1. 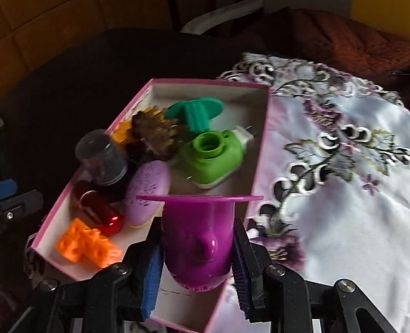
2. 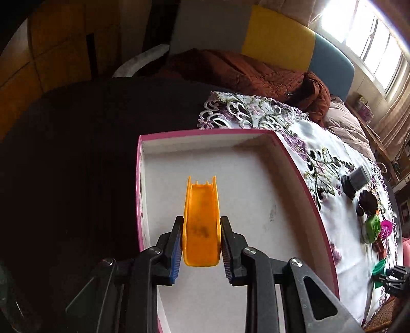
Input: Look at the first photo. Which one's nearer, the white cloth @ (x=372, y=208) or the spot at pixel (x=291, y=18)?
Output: Should be the white cloth @ (x=372, y=208).
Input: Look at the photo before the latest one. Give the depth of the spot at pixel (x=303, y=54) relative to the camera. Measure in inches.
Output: About 21.4 inches from the camera.
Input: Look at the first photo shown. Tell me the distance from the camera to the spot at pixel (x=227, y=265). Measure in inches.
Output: Depth: 3.9 inches.
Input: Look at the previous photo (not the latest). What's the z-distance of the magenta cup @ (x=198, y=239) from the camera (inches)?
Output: I'd say 3.6 inches.
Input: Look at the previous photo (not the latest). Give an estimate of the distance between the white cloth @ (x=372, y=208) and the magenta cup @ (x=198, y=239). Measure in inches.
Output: I'd say 8.6 inches.
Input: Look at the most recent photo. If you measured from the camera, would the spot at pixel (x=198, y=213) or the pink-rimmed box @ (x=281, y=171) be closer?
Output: The spot at pixel (x=198, y=213), it seems.
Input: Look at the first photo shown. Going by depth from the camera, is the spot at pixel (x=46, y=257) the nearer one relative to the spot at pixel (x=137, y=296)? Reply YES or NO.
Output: NO
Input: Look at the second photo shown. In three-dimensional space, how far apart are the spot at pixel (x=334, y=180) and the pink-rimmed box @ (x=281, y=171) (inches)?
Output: Around 5.7 inches.
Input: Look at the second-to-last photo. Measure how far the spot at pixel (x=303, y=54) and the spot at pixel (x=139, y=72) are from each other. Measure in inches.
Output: About 16.6 inches.
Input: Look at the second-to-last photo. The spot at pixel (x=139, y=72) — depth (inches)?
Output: Depth: 17.6 inches.
